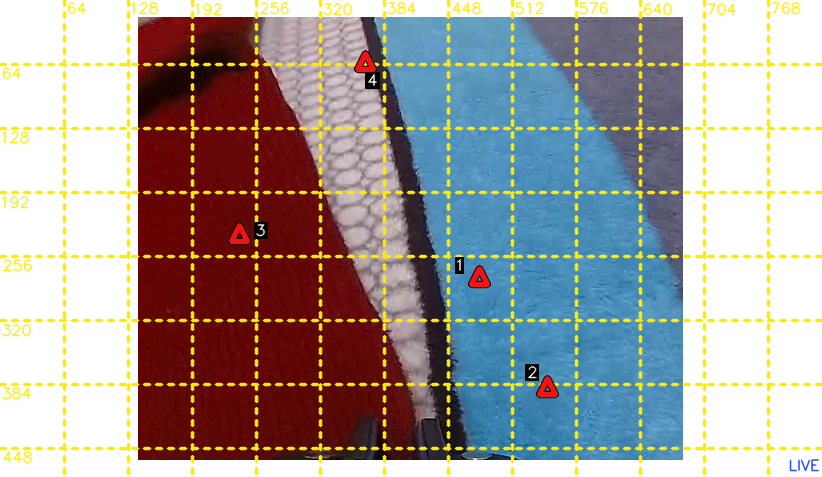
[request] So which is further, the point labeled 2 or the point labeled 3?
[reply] the point labeled 3
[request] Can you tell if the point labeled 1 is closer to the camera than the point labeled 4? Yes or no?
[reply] yes
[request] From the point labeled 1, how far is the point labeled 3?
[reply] roughly 12.5cm
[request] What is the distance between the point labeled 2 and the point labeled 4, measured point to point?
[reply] roughly 25.9cm
